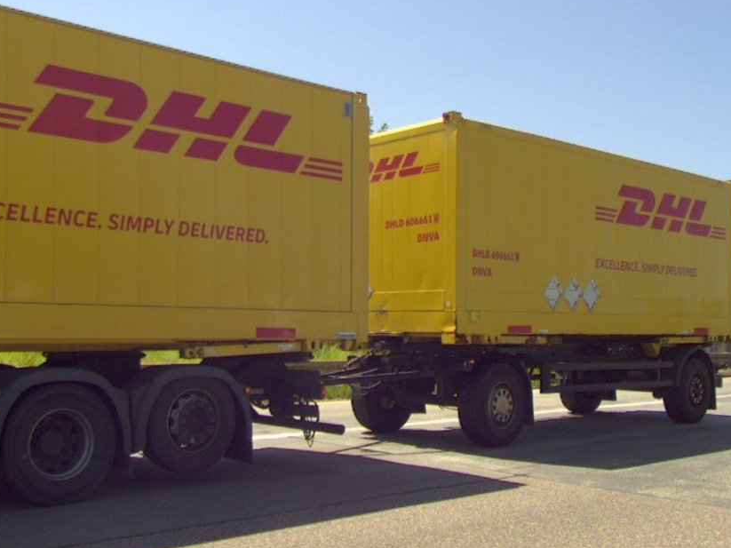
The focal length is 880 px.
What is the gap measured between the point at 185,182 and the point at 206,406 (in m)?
2.04

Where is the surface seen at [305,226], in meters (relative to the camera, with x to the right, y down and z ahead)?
(-0.63, -0.47, 9.10)

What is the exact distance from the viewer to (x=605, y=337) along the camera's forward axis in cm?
1444

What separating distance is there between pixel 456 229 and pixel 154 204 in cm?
420

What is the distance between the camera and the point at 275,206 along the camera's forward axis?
8877mm

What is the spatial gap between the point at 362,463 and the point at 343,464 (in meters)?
0.27

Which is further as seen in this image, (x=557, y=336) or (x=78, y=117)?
(x=557, y=336)

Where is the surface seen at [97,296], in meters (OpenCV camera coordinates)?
(-2.31, 0.18, 7.49)

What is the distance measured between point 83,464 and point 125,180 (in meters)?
2.42

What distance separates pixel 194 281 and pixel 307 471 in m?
2.31

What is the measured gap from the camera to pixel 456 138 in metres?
10.9

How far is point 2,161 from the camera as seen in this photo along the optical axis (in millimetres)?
6970

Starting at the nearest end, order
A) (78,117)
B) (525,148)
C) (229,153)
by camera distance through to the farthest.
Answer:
1. (78,117)
2. (229,153)
3. (525,148)

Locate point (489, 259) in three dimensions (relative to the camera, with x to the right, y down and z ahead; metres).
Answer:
(1.54, -0.17, 11.16)

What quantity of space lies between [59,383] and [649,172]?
32.1 ft

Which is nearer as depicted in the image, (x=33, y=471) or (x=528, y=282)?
(x=33, y=471)

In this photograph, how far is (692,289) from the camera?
14623mm

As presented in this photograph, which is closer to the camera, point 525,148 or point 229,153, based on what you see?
point 229,153

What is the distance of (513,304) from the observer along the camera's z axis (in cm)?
1145

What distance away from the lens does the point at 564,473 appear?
29.6 ft

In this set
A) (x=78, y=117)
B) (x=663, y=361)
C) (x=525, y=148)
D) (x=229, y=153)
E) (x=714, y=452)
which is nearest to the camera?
(x=78, y=117)

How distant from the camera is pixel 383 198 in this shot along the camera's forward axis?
38.8ft

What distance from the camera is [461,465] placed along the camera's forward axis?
31.1 ft
